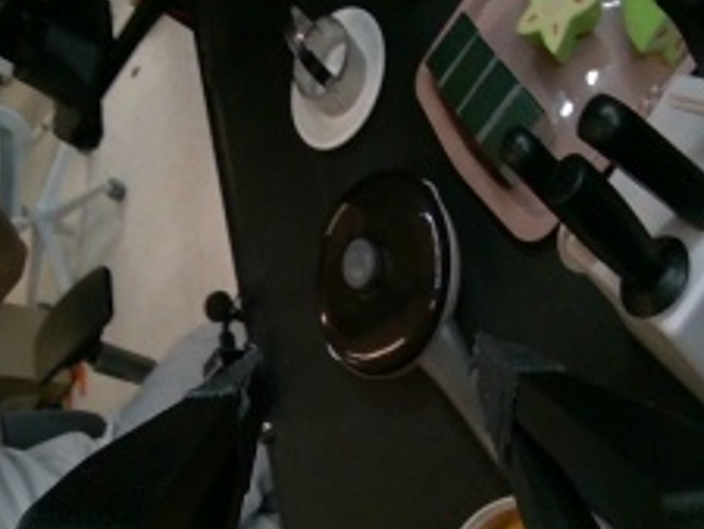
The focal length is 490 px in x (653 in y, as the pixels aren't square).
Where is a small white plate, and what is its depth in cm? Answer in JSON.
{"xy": [345, 104], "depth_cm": 41.9}
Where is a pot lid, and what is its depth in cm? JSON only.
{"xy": [380, 261], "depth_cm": 33.6}
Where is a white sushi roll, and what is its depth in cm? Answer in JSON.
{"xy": [317, 42], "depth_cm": 40.4}
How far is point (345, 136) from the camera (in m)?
0.42
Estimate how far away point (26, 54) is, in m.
0.62
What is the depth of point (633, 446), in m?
0.08
